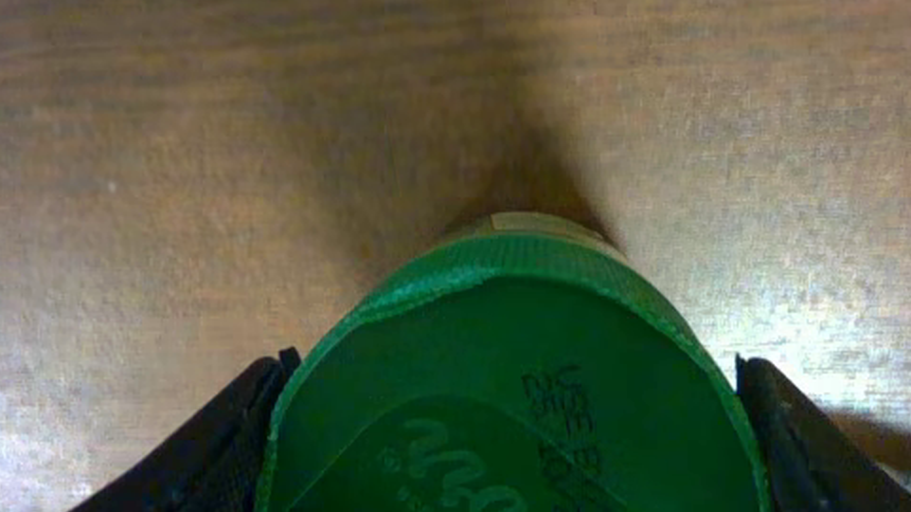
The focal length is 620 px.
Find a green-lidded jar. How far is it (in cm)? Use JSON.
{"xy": [512, 391], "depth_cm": 7.2}
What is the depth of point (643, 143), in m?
0.155
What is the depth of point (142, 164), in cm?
16.4
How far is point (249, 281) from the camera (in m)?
0.169
